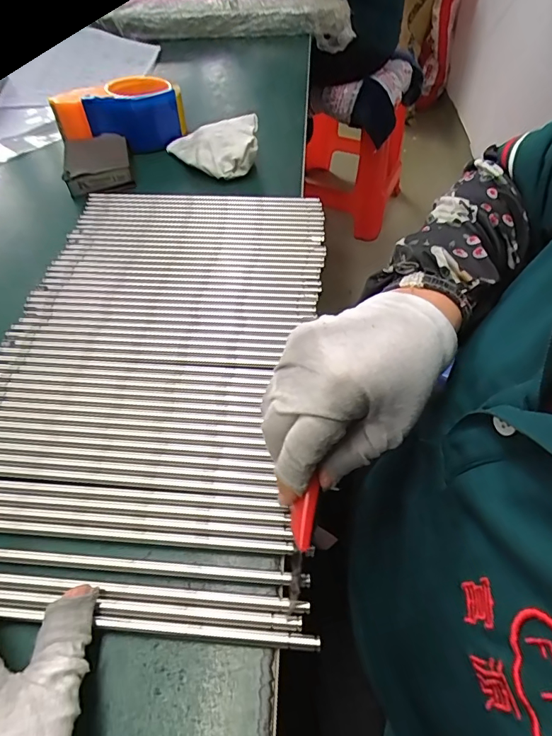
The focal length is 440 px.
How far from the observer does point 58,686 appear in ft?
0.631

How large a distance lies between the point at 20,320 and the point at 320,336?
263 mm

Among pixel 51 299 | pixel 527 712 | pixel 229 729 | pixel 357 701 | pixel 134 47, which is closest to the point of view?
pixel 527 712

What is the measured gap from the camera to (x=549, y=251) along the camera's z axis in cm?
24.5

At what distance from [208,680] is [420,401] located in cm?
17.6

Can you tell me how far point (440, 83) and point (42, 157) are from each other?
2147mm

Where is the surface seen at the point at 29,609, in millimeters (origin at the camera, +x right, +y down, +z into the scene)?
(-131, 128, 233)

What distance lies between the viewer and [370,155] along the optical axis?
1311 millimetres

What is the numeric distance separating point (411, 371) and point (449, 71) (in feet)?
7.276

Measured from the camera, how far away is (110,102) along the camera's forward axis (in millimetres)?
484

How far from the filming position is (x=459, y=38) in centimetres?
182.7

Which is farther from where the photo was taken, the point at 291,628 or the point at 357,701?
the point at 357,701

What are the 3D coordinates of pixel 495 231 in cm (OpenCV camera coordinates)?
(14.0, -8.8, 28.1)

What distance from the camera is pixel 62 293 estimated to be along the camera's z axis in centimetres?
37.7

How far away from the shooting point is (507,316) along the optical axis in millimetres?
227

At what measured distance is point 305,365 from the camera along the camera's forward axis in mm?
226

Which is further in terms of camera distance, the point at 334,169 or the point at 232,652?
the point at 334,169

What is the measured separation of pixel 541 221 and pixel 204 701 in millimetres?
331

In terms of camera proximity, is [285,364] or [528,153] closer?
[285,364]

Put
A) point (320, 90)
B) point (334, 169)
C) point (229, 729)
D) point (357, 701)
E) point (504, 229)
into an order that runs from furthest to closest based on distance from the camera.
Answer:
point (334, 169) > point (320, 90) > point (357, 701) > point (504, 229) > point (229, 729)

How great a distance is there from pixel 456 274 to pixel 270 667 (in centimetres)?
23.4

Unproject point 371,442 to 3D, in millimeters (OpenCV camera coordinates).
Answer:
(50, 39, 230)

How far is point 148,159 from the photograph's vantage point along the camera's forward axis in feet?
1.702
